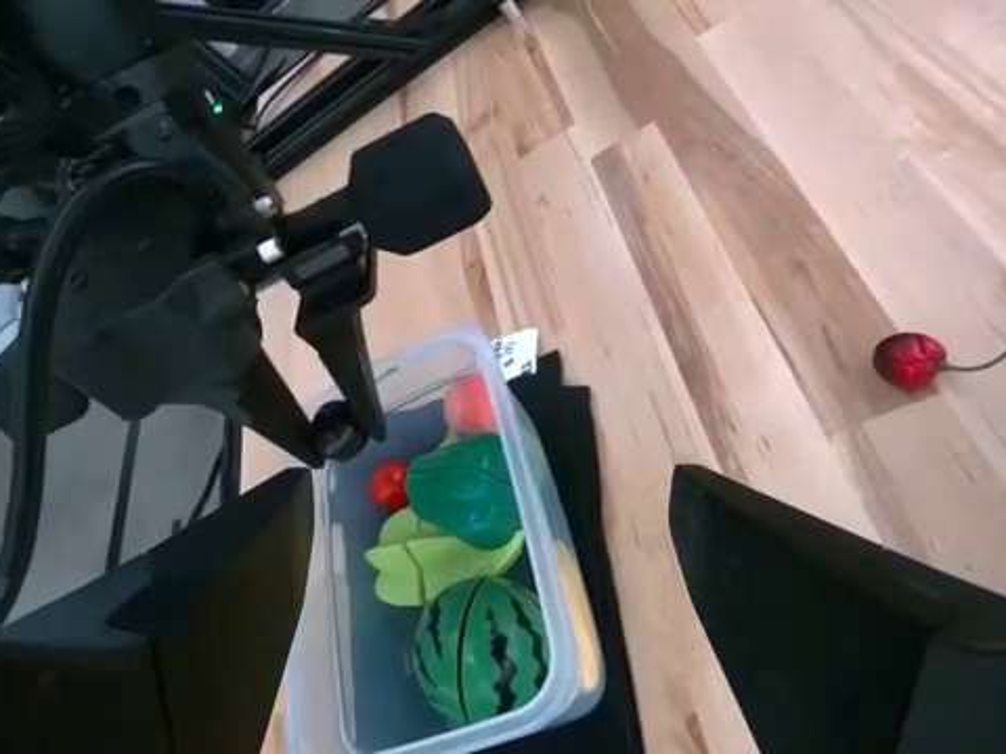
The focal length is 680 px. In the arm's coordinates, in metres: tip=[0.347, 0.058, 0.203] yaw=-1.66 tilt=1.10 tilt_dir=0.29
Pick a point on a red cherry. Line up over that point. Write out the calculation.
Red cherry: at (910, 357)
Going straight down, the gripper lands at: (798, 695)
Offset right in the picture ≈ 0.076 m
Offset up in the picture ≈ 0.109 m
Picture right, in the arm's axes = (cos(yaw), sin(yaw)) = (cos(-1.66), sin(-1.66)) = (-0.089, -0.996)
Picture up, in the arm's axes = (-sin(yaw), cos(yaw)) = (0.996, -0.089)
Move = offset right * picture right + offset up * picture up = 0.076 * (-0.089, -0.996) + 0.109 * (0.996, -0.089) = (0.102, -0.085) m
New position = tip + move = (0.347, 0.058) + (0.102, -0.085) = (0.449, -0.027) m
Length of the move = sqrt(0.102^2 + (-0.085)^2) = 0.133 m
Lined up before the move (within 0.02 m)? 0.133 >= 0.02, so no
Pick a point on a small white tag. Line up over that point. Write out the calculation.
Small white tag: at (514, 346)
Going straight down, the gripper lands at: (798, 695)
Offset right in the picture ≈ -0.097 m
Offset up in the picture ≈ 0.194 m
Picture right, in the arm's axes = (cos(yaw), sin(yaw)) = (cos(-1.66), sin(-1.66)) = (-0.089, -0.996)
Picture up, in the arm's axes = (-sin(yaw), cos(yaw)) = (0.996, -0.089)
Move = offset right * picture right + offset up * picture up = -0.097 * (-0.089, -0.996) + 0.194 * (0.996, -0.089) = (0.202, 0.079) m
New position = tip + move = (0.347, 0.058) + (0.202, 0.079) = (0.549, 0.137) m
Length of the move = sqrt(0.202^2 + 0.079^2) = 0.217 m
Lined up before the move (within 0.02 m)? 0.217 >= 0.02, so no
